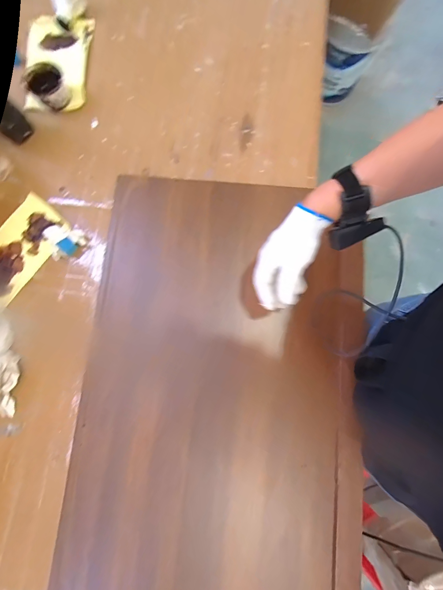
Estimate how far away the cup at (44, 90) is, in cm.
61.5
